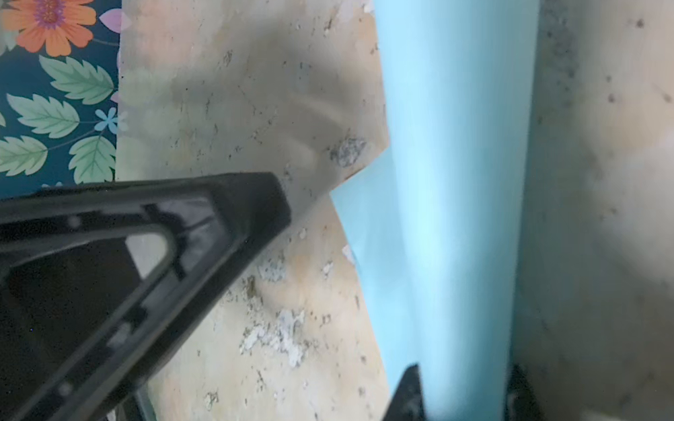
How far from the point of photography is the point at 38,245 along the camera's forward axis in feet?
0.390

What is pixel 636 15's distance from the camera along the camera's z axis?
0.064 m

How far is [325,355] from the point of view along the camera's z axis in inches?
6.73

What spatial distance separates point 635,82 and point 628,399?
0.051 metres

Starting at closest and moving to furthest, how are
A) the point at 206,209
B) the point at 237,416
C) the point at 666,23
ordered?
the point at 666,23, the point at 206,209, the point at 237,416

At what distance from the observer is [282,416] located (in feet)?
0.678

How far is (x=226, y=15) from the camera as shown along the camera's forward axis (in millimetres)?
254

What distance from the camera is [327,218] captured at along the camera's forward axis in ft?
0.530

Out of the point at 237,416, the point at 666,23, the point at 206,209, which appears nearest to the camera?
the point at 666,23

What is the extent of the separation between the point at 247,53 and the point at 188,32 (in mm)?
134

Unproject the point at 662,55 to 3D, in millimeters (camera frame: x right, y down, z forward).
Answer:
(52, -23, 61)

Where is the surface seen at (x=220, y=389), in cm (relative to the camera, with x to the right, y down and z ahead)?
(-5.7, 8.6, 28.0)

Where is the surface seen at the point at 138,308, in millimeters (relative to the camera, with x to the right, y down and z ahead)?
(-43, 19, 120)

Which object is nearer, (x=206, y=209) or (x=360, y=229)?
(x=206, y=209)

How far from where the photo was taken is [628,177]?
0.069 m

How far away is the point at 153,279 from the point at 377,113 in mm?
67

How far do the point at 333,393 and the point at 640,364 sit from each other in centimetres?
11.2

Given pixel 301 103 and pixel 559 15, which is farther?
pixel 301 103

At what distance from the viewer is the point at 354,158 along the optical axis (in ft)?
0.477

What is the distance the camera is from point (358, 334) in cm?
15.1

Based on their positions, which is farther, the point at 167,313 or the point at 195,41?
the point at 195,41

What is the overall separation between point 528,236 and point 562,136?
0.069 ft
